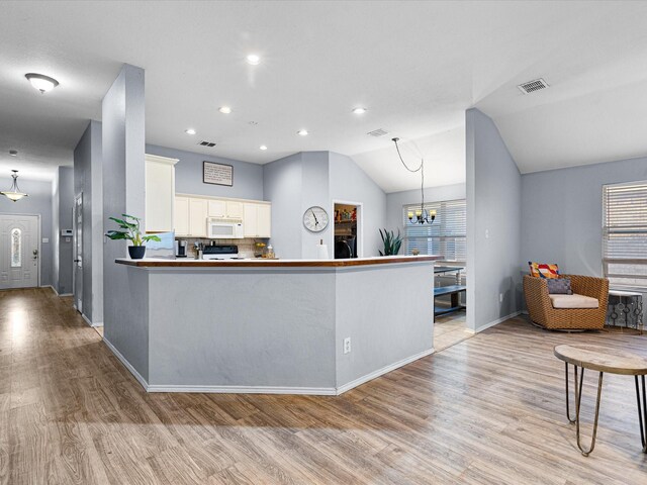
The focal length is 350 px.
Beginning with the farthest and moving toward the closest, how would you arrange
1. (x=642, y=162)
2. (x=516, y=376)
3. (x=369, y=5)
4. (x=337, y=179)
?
(x=337, y=179)
(x=642, y=162)
(x=516, y=376)
(x=369, y=5)

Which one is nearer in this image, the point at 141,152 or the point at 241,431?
the point at 241,431

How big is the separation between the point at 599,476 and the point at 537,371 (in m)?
1.52

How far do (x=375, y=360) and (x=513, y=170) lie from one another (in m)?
4.18

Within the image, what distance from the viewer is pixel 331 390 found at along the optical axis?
2.62 meters

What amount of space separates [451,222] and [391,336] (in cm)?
422

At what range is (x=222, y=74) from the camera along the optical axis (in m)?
3.44

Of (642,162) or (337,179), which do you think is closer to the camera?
(642,162)

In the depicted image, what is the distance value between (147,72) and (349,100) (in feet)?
7.12

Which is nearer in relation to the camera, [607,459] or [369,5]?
[607,459]

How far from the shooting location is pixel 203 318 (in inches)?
105

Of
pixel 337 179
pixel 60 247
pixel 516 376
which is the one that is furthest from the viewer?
pixel 60 247

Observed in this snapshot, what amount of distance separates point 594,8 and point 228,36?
274cm

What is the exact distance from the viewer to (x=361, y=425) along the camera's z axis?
7.15 ft

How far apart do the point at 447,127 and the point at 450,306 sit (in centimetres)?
313

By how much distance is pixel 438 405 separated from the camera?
8.07 feet

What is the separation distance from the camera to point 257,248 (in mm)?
7113

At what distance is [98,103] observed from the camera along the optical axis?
414 cm

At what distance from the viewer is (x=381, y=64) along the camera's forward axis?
3271 mm

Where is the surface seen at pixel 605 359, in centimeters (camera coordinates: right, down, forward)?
(153, 64, 188)

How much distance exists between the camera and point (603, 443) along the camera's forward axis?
2010mm

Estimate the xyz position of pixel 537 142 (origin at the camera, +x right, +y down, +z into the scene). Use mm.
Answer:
(3085, -1437, 4988)

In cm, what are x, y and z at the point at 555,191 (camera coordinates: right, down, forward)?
(361, -79, 538)
